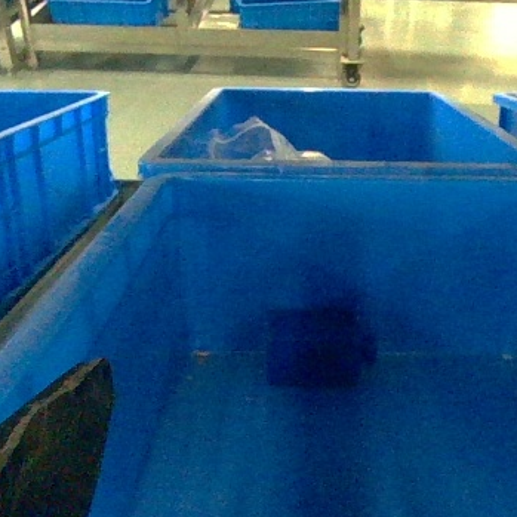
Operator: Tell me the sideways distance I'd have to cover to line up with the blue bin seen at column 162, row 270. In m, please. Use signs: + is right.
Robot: -0.11
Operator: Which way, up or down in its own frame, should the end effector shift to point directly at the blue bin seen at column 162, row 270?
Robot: down
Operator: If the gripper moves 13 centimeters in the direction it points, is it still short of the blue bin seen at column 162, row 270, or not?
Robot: Yes
